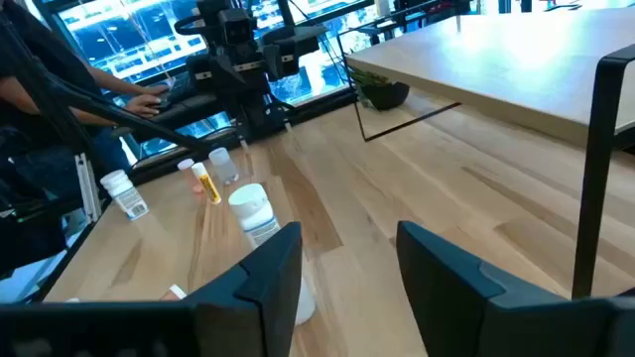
Query: Compare the white jar seen at column 115, row 181 with the white cap seen at column 248, row 198: which one is closer to the camera?
1. the white cap
2. the white jar
Result: 1
Query: the white cap seen at column 248, row 198, width
1. 149 millimetres
2. 76 millimetres
3. 39 millimetres
4. 20 millimetres
Result: 3
